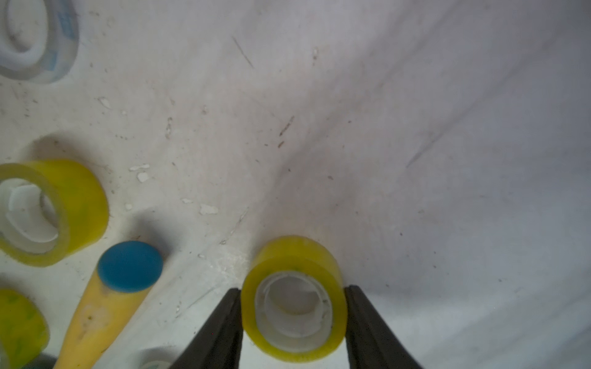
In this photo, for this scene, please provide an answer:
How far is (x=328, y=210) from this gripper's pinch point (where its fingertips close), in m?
0.041

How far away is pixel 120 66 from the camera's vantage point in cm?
9.3

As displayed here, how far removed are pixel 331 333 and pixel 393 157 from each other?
7.2 cm

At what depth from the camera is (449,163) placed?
8.6cm

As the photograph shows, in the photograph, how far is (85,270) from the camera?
120 mm

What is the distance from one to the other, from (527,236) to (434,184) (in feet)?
0.148

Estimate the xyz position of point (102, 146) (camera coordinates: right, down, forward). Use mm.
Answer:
(-94, -15, 102)

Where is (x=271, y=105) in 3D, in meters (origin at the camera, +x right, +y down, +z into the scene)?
(-0.009, -0.030, 0.089)

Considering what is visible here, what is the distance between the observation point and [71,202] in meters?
0.096

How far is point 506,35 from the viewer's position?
0.075 meters

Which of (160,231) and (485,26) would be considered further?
(160,231)

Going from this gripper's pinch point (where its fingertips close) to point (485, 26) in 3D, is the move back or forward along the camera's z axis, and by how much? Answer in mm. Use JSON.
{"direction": "back", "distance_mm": 20}

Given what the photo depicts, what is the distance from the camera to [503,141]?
0.082m

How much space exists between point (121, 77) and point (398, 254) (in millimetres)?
148

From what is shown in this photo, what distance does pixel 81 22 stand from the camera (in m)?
0.091

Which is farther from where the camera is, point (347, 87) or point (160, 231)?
point (160, 231)

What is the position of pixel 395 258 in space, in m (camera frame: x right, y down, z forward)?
(0.049, 0.034, 0.097)

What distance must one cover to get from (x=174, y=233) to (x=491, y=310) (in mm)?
158

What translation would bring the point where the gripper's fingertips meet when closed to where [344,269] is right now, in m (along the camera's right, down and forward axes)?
(0.025, -0.010, 0.006)

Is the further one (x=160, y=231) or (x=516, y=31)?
(x=160, y=231)

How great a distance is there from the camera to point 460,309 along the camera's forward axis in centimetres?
9.8

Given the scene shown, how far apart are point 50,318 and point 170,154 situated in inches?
5.32

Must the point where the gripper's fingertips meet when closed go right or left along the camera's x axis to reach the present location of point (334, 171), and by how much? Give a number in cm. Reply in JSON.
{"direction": "right", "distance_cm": 1.8}

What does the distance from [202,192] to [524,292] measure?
154 mm

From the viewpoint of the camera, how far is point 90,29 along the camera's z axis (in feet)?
0.300
